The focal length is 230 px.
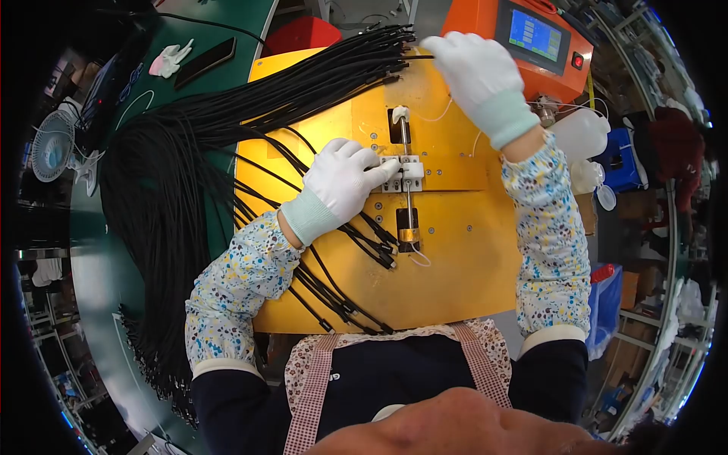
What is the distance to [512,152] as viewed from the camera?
17.7cm

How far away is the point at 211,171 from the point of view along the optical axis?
0.299 meters

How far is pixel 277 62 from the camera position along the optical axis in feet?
1.023

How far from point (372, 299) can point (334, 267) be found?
6.8 cm

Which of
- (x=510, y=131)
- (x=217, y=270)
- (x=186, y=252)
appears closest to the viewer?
(x=510, y=131)

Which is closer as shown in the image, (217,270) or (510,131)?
(510,131)

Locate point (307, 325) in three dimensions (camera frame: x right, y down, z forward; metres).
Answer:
(-0.089, 0.130, 0.300)

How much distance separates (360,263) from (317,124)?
0.699ft

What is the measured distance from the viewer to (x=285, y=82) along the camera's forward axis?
287 millimetres

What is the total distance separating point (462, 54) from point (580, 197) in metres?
0.365

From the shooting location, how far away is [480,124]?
17.6 centimetres

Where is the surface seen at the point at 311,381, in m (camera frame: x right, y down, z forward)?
(-0.065, 0.161, 0.209)

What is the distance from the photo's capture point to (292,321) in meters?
0.299

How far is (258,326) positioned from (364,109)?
14.30 inches

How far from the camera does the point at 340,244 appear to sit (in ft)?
1.021

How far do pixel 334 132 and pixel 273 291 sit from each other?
239 millimetres

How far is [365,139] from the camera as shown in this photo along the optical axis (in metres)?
0.315

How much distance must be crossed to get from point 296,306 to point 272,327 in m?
0.055

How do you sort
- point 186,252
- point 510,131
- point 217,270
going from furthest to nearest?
1. point 186,252
2. point 217,270
3. point 510,131

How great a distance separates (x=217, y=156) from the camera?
29.9cm

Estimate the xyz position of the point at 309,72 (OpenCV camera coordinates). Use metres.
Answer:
(-0.095, -0.247, 0.288)
